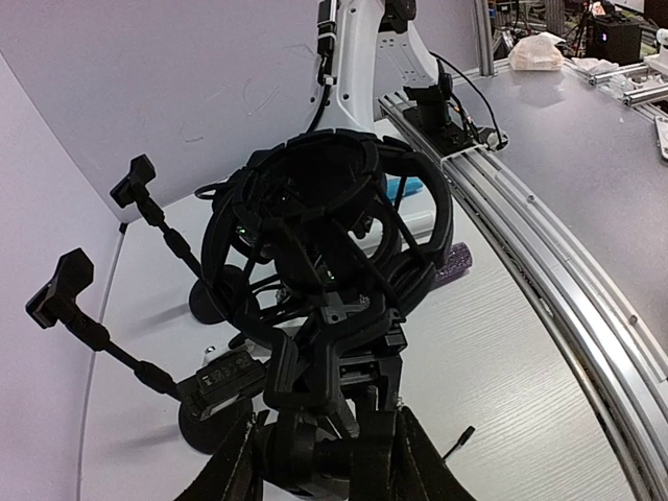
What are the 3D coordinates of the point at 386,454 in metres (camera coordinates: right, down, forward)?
(0.014, 0.047, 0.069)

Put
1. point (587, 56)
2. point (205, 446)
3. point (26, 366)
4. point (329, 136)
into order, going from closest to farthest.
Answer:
point (329, 136), point (205, 446), point (26, 366), point (587, 56)

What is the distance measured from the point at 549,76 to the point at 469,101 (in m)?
0.275

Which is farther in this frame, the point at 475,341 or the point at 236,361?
the point at 475,341

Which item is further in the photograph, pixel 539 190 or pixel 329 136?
pixel 539 190

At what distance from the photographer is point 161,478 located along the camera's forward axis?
0.367 meters

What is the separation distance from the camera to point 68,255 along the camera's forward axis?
261mm

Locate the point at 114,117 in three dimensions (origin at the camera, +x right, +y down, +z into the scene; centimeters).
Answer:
(-47.8, -28.9, 67.9)

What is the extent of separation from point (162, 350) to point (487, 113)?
30.71 inches

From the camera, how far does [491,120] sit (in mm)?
653

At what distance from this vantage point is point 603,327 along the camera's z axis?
32.3 centimetres

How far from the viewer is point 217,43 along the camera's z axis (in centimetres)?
63.9

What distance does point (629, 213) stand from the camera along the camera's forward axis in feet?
1.331

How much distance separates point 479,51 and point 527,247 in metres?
0.607

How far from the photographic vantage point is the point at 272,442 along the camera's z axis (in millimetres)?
78

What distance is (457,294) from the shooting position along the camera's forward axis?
0.435 m

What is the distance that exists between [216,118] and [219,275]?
0.730 metres

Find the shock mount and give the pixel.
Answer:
[325,219]
